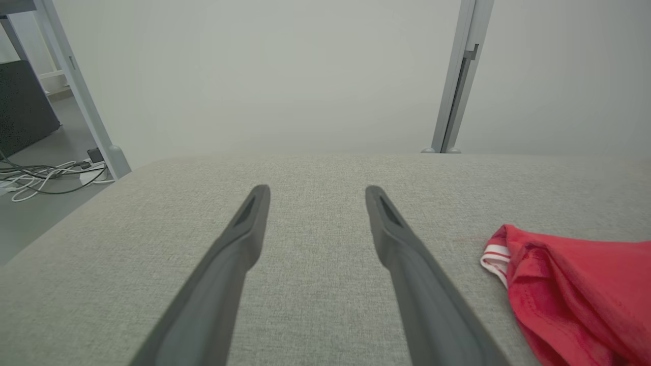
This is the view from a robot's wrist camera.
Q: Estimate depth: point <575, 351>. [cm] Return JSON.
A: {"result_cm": 13.0}
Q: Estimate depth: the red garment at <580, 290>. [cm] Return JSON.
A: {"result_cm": 14.7}
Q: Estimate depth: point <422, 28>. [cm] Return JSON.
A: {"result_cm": 56.8}
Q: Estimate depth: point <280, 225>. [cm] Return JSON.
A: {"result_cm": 26.0}
